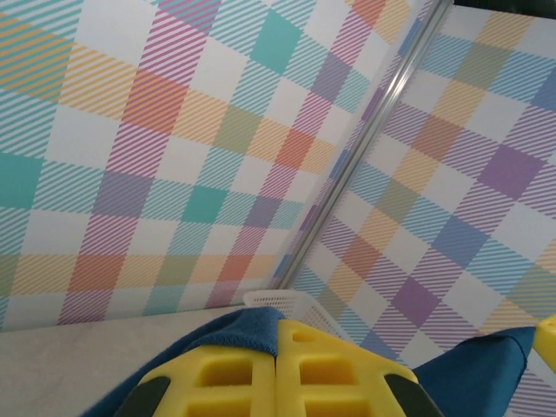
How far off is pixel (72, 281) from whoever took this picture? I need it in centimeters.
About 64 cm from the camera.
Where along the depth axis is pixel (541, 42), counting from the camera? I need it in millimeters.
It's roughly 676 mm from the lens.
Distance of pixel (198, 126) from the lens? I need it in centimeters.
About 62 cm.
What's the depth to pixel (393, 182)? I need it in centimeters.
The depth is 87 cm.
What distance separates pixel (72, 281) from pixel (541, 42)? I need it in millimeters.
1029 mm
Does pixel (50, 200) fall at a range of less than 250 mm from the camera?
no
